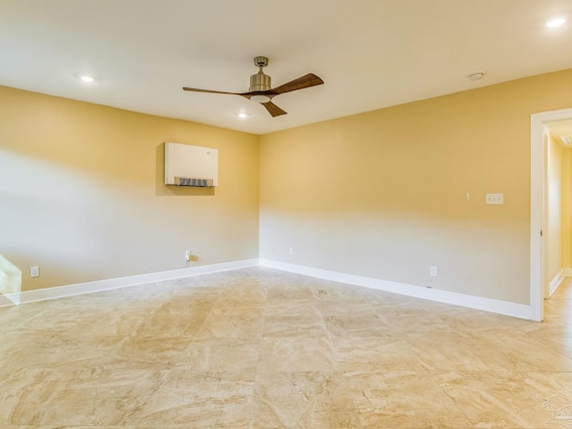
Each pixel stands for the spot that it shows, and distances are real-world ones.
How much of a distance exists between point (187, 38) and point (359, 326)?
310 cm

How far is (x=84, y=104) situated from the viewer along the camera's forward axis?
4.08m

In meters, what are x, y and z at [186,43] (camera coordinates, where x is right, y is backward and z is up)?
(-0.87, -2.62, 1.48)

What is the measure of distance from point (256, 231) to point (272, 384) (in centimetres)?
423

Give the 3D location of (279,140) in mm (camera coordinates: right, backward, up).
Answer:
(-122, -5870, 1433)

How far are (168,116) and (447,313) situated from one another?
4756 millimetres

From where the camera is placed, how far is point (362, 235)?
469 cm

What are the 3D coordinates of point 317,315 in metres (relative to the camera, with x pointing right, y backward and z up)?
(0.34, -3.38, -1.12)

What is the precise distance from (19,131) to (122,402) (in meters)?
3.59

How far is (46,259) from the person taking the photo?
383 cm

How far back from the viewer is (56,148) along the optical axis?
3.89m

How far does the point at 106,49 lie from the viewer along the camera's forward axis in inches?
106

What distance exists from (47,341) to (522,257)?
4808mm

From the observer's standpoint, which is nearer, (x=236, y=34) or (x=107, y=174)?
(x=236, y=34)

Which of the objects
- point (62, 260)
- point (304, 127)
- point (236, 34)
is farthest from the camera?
point (304, 127)

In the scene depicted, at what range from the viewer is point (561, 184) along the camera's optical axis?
205 inches

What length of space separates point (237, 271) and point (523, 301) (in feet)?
13.4

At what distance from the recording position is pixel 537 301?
329 centimetres

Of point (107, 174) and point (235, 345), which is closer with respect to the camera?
point (235, 345)

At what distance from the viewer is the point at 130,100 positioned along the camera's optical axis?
4050mm

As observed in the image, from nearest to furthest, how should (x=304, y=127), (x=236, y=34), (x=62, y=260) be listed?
(x=236, y=34) → (x=62, y=260) → (x=304, y=127)

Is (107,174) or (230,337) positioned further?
(107,174)

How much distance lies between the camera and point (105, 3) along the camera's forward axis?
2084 millimetres
